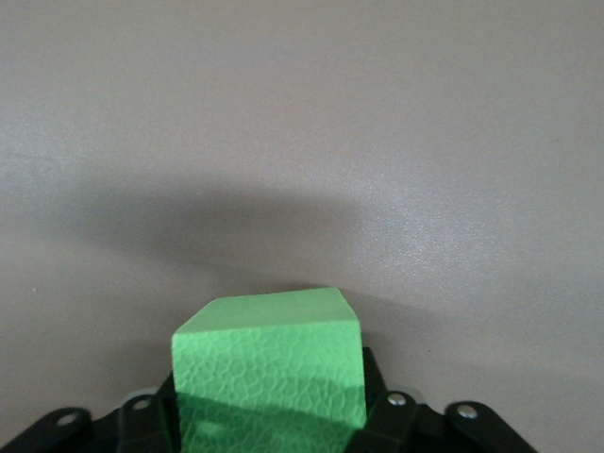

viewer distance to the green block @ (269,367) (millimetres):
112
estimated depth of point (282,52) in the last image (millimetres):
172
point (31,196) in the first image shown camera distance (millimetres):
176
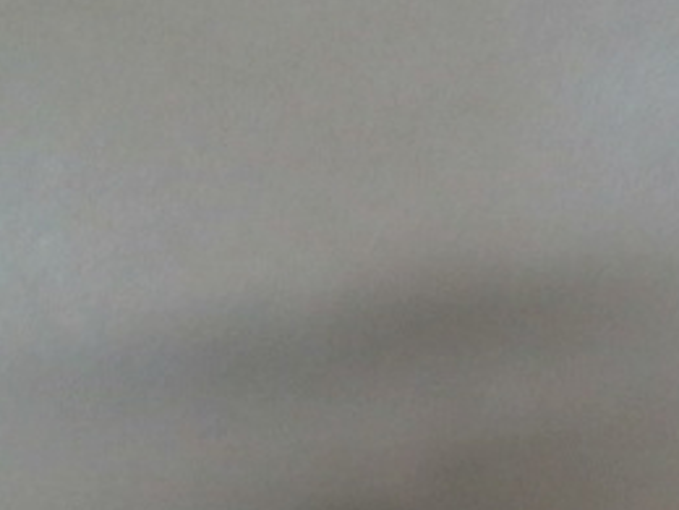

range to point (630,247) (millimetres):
309
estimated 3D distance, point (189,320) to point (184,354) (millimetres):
12
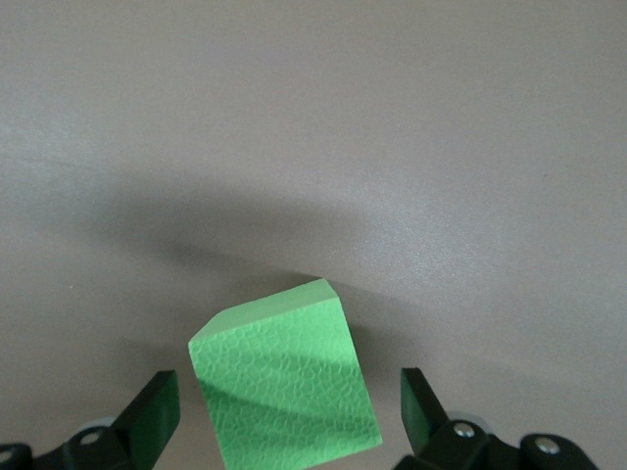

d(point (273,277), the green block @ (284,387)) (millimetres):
71
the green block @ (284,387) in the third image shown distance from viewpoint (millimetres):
137
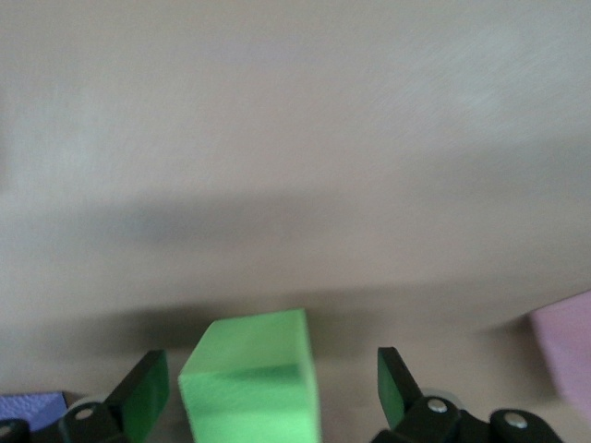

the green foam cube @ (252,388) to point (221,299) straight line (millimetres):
73
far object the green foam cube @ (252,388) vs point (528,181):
point (528,181)
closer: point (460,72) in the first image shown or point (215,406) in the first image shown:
point (215,406) in the first image shown
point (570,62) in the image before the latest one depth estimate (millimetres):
197
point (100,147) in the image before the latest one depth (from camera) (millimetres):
199
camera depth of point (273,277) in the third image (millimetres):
200
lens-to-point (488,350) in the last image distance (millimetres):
217
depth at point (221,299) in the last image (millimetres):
225
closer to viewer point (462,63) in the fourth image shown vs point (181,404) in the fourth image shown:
point (462,63) in the fourth image shown
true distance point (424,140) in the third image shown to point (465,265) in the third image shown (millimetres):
69
